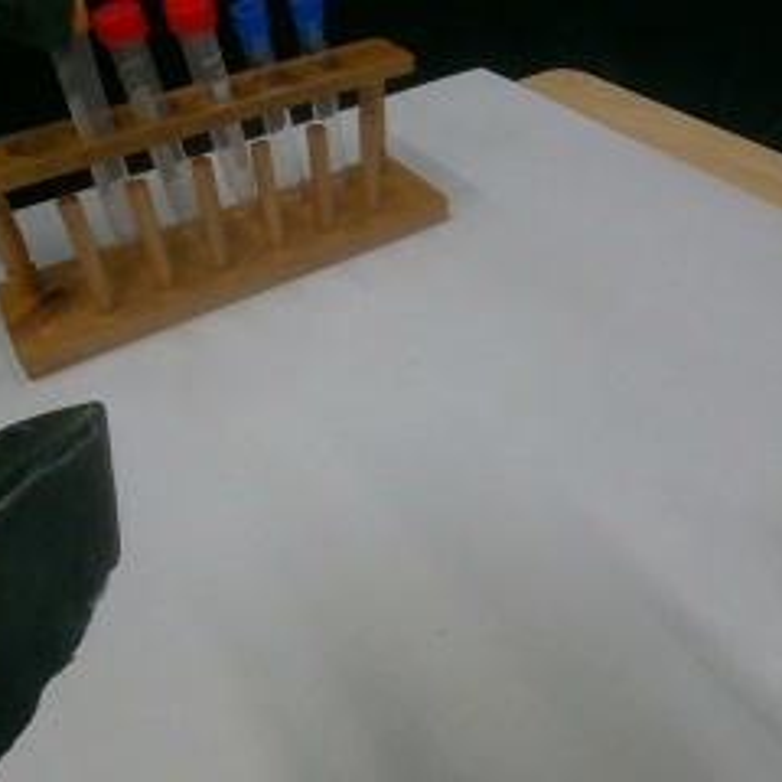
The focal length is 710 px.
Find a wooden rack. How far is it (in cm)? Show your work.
Position in the image: (122, 291)
Opposite edges: (0, 262), (381, 148)
Span in pixels = √((381 - 0)² + (262 - 148)²) = 398 px
Physical span ≈ 20.0 cm
Depth = focal length · physical span / span in pixels = 710 · 20.0 / 398 = 35.7 cm
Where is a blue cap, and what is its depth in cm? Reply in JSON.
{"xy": [255, 40], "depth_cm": 33.4}
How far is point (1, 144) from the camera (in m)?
0.314
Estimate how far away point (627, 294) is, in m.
0.357
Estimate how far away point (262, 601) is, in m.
0.244
